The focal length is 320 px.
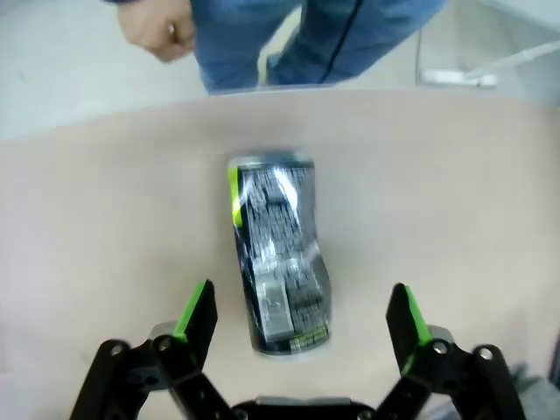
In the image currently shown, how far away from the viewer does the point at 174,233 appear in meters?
0.20

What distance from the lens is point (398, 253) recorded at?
221mm

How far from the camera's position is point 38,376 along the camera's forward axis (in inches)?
7.20

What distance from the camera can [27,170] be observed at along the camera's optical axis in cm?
17.4

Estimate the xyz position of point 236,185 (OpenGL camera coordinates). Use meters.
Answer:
(-0.022, 0.015, -0.161)

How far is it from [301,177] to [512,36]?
6.400 ft

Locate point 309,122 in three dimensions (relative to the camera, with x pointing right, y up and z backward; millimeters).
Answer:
(20, 61, -204)

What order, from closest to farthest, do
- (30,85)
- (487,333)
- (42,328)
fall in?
(42,328)
(487,333)
(30,85)

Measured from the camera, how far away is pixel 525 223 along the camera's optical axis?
0.24 m

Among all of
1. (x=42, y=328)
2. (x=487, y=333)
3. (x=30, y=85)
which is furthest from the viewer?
(x=30, y=85)

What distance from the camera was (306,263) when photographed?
6.48 inches

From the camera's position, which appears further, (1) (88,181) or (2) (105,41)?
(2) (105,41)

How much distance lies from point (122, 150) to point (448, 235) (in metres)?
0.25

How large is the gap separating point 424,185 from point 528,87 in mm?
1716

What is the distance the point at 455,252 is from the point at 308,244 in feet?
0.47

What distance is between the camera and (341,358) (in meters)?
0.22

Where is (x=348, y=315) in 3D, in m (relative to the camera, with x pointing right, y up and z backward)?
(0.050, -0.073, -0.219)

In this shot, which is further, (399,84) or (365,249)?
(399,84)

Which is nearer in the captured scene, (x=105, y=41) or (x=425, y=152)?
(x=425, y=152)

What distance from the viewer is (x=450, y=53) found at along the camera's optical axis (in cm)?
115.2

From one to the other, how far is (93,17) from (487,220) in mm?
1319

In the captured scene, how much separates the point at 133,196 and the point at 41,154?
8.0 centimetres

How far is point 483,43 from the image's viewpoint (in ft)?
3.91
